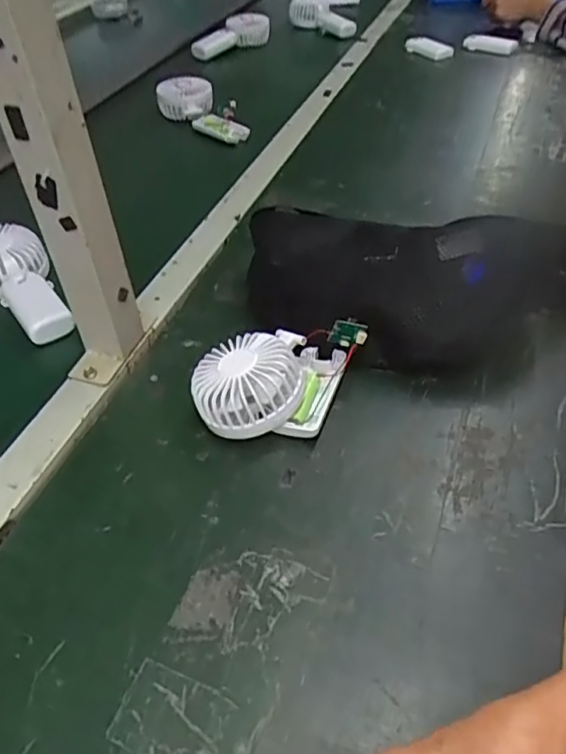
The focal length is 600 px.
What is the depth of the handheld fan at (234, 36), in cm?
119.4
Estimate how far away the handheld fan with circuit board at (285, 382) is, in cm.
48.7
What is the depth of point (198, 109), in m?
0.92
